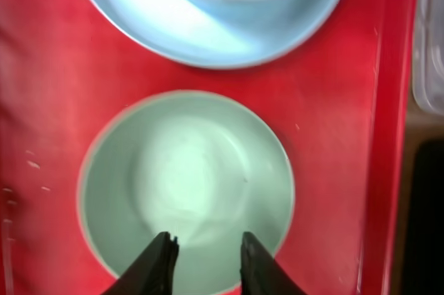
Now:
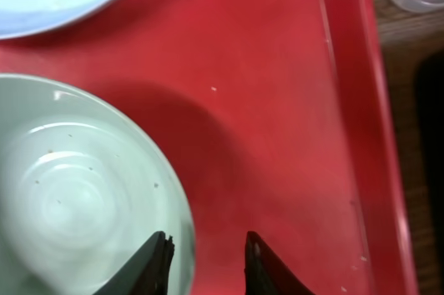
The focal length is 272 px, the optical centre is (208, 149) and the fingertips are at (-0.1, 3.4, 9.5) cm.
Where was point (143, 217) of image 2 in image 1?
[229, 200]
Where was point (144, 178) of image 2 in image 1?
[240, 174]
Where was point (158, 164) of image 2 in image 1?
[253, 167]
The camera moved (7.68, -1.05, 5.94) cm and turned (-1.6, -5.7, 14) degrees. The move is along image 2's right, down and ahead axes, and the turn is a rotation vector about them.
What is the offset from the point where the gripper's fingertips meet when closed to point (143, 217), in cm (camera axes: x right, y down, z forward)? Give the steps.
In image 1: (229, 200)
Lens distortion: small
Without the rotation = (229, 200) rotated by (1.6, 5.7, -14) degrees = (267, 183)
Parallax in x = 267 - 143 = 124 px
Pixels from centre = 267 - 208 = 59 px
Depth = (focal length · move right - pixels from centre · move ahead) / parallax = (272 · 7.68 - 59 · 5.94) / 124 = (2088.96 - 350.46) / 124 = 1738.5 / 124 = 14.0 cm
Right of the camera = (x - centre x) · depth / focal length = (143 - 208) · 14.0 / 272 = -3.3 cm
Down from the camera = (y - centre y) · depth / focal length = (217 - 149) · 14.0 / 272 = 3.5 cm
From the fingertips = (right, down, depth) - fingertips = (-3.3, 3.5, 14.0) - (-0.1, 3.4, 9.5) = (-3.2, 0.1, 4.5) cm
Would closing now pinch that exact spot? no
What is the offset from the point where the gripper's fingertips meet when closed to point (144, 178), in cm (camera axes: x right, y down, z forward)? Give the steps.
In image 1: (240, 174)
Lens distortion: small
Without the rotation = (240, 174) rotated by (1.6, 5.7, -14) degrees = (272, 155)
Parallax in x = 272 - 144 = 128 px
Pixels from centre = 272 - 208 = 64 px
Depth = (focal length · move right - pixels from centre · move ahead) / parallax = (272 · 7.68 - 64 · 5.94) / 128 = (2088.96 - 380.16) / 128 = 1708.8 / 128 = 13.3 cm
Right of the camera = (x - centre x) · depth / focal length = (144 - 208) · 13.3 / 272 = -3.1 cm
Down from the camera = (y - centre y) · depth / focal length = (178 - 149) · 13.3 / 272 = 1.4 cm
From the fingertips = (right, down, depth) - fingertips = (-3.1, 1.4, 13.3) - (-0.1, 3.4, 9.5) = (-3.0, -2.0, 3.8) cm
Would closing now pinch that exact spot? no
